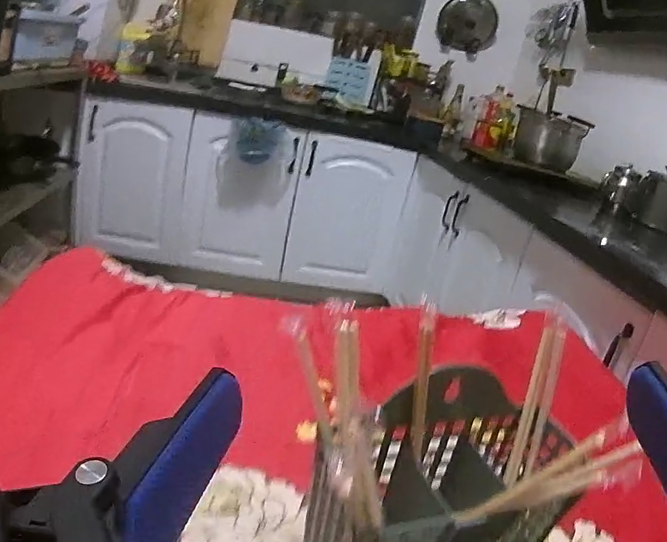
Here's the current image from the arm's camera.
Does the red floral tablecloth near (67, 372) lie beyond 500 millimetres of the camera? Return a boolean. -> false
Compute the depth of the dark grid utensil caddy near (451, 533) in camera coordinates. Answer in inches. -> 9.3 inches
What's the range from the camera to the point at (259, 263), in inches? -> 70.5 inches
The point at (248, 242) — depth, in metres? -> 1.748 metres
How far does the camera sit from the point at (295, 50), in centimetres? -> 197.2 centimetres
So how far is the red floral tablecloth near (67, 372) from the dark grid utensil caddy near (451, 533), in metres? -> 0.370 metres
